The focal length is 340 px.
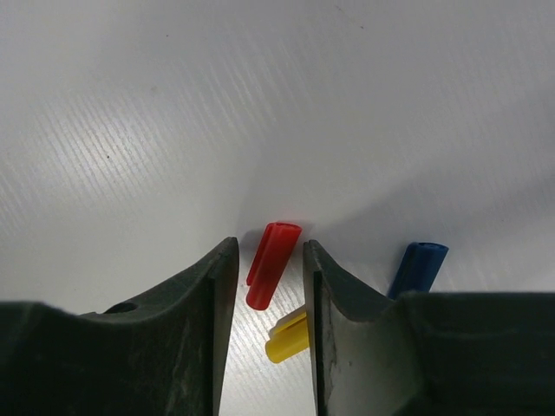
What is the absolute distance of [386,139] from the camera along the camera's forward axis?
0.138 m

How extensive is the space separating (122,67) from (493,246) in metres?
0.174

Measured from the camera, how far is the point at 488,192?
13.8 centimetres

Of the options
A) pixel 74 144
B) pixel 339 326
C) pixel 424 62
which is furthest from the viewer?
pixel 74 144

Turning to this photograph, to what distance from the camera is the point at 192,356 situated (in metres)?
0.083

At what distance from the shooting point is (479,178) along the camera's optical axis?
0.449ft

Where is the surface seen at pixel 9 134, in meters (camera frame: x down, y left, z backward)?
(-0.033, 0.127, -0.156)

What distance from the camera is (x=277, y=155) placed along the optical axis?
5.67 inches

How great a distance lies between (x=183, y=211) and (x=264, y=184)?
4.0cm

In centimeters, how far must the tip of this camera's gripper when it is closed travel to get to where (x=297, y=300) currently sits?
2.9

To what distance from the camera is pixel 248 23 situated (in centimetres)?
13.4

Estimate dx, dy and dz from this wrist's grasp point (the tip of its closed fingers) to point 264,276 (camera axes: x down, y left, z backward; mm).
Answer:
(14, 6, 1)

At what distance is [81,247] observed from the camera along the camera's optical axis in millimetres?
164

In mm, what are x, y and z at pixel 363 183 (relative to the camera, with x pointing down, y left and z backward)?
(-9, -33, -142)

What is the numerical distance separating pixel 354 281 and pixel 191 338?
4.6 cm

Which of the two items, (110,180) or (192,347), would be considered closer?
(192,347)

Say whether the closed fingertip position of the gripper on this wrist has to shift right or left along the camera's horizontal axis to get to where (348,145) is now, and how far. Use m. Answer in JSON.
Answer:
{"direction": "right", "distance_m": 0.029}

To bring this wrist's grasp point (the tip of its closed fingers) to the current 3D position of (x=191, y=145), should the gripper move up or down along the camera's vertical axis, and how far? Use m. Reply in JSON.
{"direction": "up", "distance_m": 0.043}

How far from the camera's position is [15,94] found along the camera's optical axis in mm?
151

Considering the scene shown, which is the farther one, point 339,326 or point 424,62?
point 424,62

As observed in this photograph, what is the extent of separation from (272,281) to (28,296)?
0.129 metres

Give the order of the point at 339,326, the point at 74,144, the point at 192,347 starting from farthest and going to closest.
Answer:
the point at 74,144 → the point at 192,347 → the point at 339,326

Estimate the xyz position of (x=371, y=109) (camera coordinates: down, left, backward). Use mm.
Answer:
(-38, -35, -136)

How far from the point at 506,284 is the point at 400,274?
0.046 metres

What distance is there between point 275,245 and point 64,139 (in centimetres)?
10.7

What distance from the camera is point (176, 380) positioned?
0.072m
